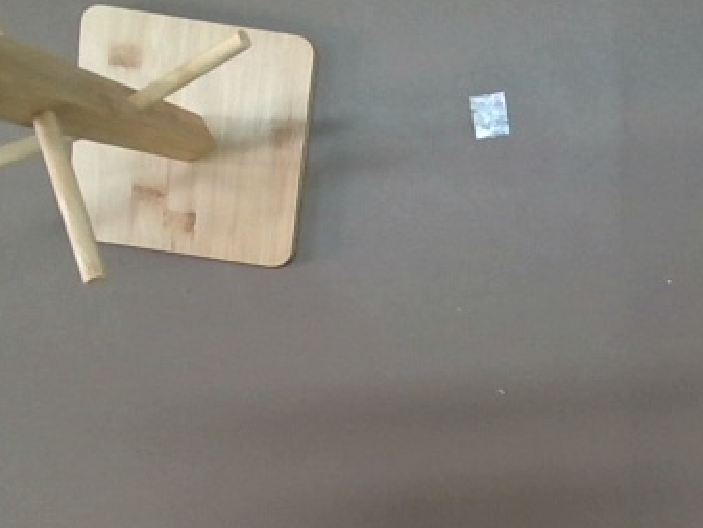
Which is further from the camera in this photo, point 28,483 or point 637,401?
point 28,483

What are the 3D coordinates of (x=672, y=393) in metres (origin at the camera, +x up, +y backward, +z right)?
(-0.093, -0.560, 0.235)

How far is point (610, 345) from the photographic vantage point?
1.859 ft

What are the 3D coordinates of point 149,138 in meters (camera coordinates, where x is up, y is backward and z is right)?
(0.071, -0.503, -0.114)

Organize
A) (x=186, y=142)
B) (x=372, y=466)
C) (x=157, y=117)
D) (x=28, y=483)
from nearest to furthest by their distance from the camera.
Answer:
1. (x=157, y=117)
2. (x=186, y=142)
3. (x=372, y=466)
4. (x=28, y=483)

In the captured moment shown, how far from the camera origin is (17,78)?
350 mm

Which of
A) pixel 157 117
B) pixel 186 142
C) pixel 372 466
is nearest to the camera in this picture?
pixel 157 117

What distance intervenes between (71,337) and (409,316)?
0.248 m

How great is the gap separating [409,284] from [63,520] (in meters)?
0.318

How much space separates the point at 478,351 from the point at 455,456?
3.15 inches

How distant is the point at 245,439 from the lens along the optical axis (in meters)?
0.608

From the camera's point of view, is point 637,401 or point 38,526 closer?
point 637,401

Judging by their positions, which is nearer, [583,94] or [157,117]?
[157,117]

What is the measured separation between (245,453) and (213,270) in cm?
13.7

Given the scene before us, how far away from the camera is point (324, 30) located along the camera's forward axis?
0.588 m

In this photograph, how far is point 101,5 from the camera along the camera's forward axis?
2.002ft

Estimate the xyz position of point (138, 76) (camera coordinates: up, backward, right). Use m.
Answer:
(0.126, -0.601, -0.142)

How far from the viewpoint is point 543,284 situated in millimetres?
573

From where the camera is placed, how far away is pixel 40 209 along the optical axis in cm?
62.4

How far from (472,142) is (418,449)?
0.225 metres

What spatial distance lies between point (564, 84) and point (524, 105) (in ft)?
0.102

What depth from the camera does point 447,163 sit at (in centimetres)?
58.0

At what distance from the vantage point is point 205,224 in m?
0.599
